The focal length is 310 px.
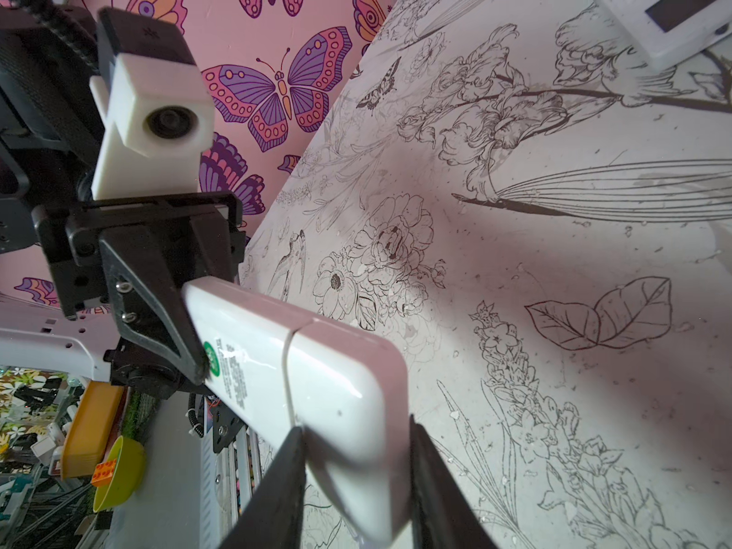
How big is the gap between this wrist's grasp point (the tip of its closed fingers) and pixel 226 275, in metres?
0.108

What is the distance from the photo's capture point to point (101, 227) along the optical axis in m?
0.143

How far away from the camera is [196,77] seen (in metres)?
0.126

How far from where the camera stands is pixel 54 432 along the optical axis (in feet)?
2.014

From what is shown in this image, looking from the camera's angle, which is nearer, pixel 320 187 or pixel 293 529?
pixel 293 529

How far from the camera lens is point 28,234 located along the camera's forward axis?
0.202 m

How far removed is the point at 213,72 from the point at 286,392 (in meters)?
0.611

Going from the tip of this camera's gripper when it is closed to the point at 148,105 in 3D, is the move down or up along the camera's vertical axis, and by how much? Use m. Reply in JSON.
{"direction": "up", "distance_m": 0.108}

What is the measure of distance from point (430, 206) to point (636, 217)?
0.492 ft

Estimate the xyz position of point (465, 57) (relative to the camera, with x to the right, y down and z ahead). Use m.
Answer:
(0.107, -0.218, 0.331)

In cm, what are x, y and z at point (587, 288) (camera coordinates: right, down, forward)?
(12.5, 0.7, 17.9)

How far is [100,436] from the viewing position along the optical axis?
631 millimetres

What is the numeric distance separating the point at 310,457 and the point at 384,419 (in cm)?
3.7

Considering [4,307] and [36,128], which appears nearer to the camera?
[36,128]

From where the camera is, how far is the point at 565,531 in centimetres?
15.1

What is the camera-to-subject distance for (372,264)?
322mm

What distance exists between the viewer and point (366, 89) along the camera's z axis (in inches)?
18.99

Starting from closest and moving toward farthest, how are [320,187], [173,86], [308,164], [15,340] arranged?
[173,86] < [15,340] < [320,187] < [308,164]

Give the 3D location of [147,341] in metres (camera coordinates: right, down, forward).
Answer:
(-0.116, 0.033, 0.161)

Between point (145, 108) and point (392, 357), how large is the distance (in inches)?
4.92

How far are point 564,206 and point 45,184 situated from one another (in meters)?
0.344

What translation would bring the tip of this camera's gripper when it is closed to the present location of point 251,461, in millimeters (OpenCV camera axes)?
(-126, 150, 256)

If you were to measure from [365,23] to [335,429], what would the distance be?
696 millimetres

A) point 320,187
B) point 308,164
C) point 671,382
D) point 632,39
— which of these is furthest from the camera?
point 308,164

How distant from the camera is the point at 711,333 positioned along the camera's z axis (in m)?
0.140

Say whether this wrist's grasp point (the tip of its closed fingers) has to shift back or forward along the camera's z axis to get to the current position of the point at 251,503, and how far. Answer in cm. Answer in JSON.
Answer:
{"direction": "back", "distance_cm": 2.9}

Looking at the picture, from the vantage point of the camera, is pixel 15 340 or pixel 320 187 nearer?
pixel 15 340
